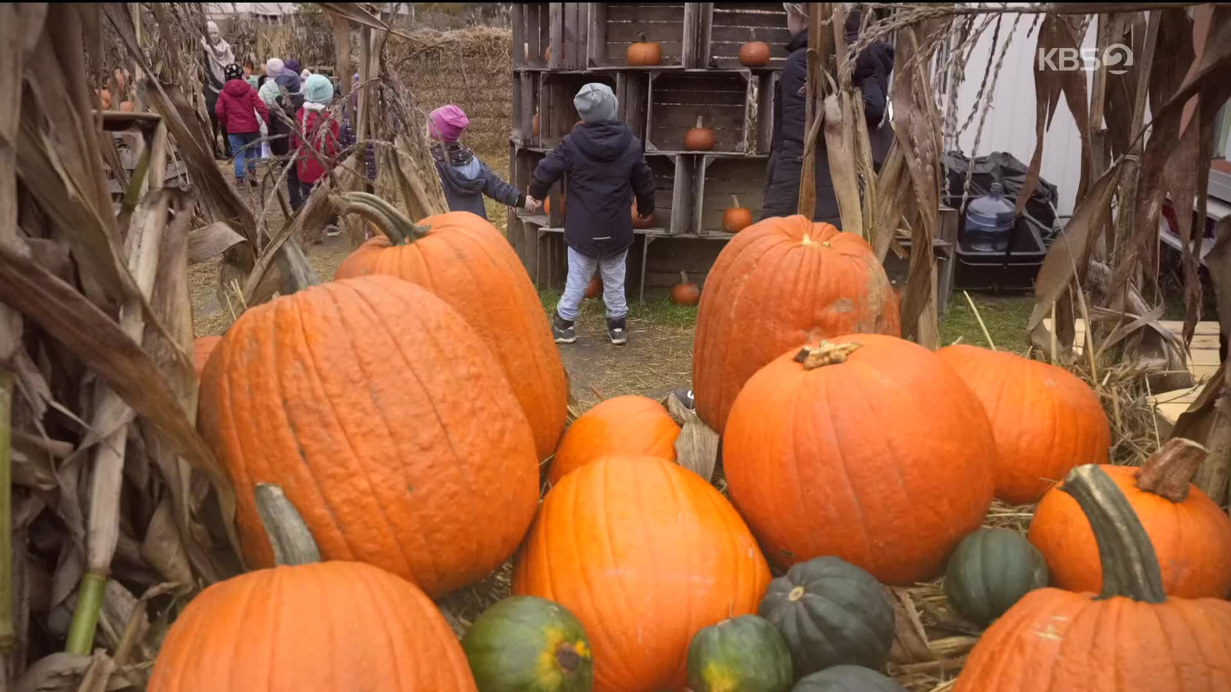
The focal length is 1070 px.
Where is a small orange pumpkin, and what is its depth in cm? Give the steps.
Pixel: (617, 435)
Endpoints: (555, 452), (671, 418)
Size in the image = √((671 - 555)² + (452 - 418)²) = 121 px
Physical size ≈ 18.3 cm
Distance = focal length · physical size / size in the image = 1070 · 18.3 / 121 = 161.8 cm
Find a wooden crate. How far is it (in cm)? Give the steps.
Pixel: (699, 101)
Endpoints: (646, 115), (751, 104)
Size in the image = √((751 - 646)² + (115 - 104)²) = 106 px
Physical size ≈ 44.3 cm
Distance = focal length · physical size / size in the image = 1070 · 44.3 / 106 = 447.2 cm
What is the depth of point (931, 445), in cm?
137.9
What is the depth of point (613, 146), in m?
3.674
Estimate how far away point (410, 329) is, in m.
1.315
